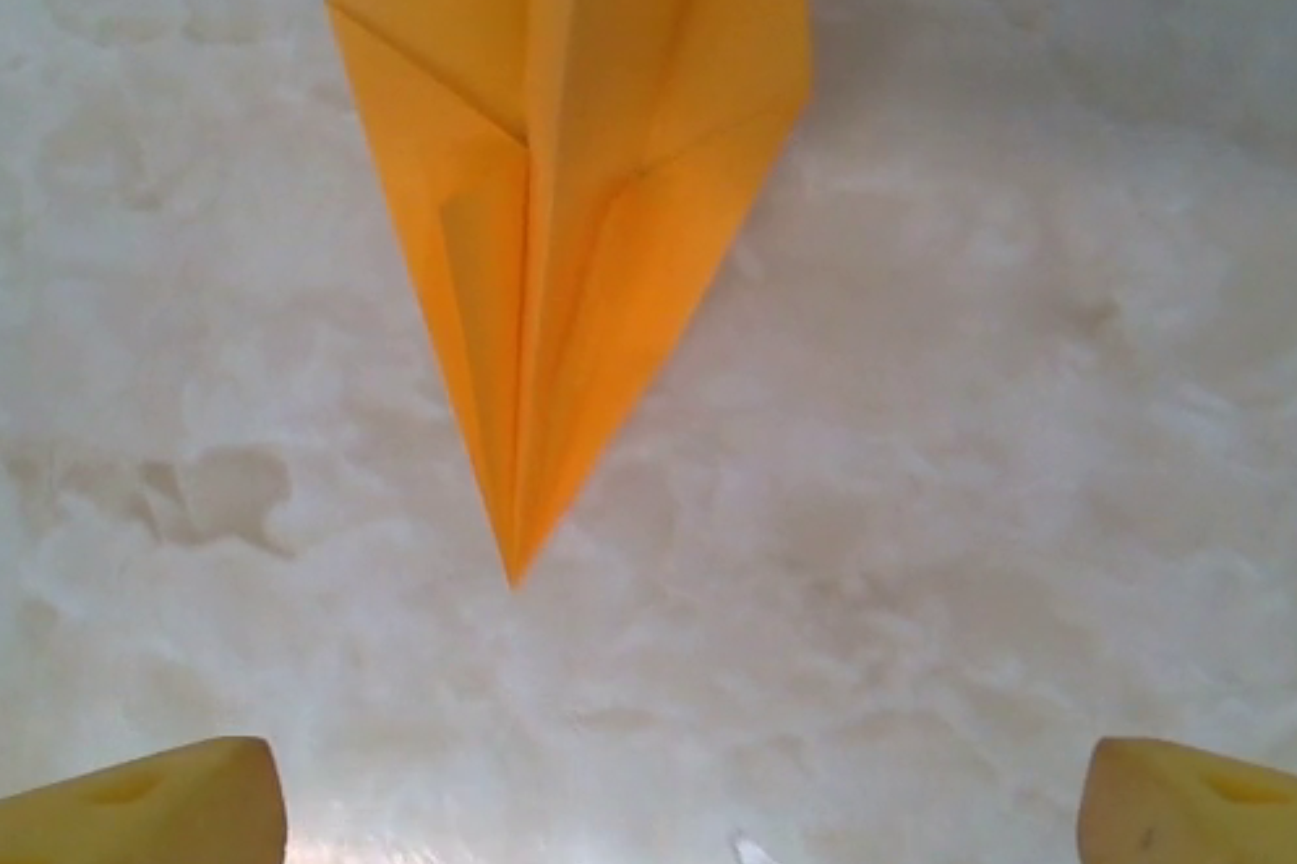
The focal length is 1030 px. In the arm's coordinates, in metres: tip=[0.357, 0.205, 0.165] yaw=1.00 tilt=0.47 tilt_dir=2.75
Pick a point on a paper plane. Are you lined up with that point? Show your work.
Paper plane: at (575, 157)
Going straight down, the gripper lands at: (739, 555)
Offset right in the picture ≈ -0.034 m
Offset up in the picture ≈ 0.090 m
Picture right, in the arm's axes = (cos(yaw), sin(yaw)) = (cos(1.00), sin(1.00)) = (0.540, 0.841)
Picture up, in the arm's axes = (-sin(yaw), cos(yaw)) = (-0.841, 0.540)
Move = offset right × picture right + offset up × picture up = -0.034 × (0.540, 0.841) + 0.090 × (-0.841, 0.540) = (-0.094, 0.020) m
Goal = tip + move = (0.357, 0.205) + (-0.094, 0.020) = (0.263, 0.225) m
Length of the move = √((-0.094)² + 0.020²) = 0.096 m
Lined up (within 0.02 m)? 0.096 ≥ 0.02, so no
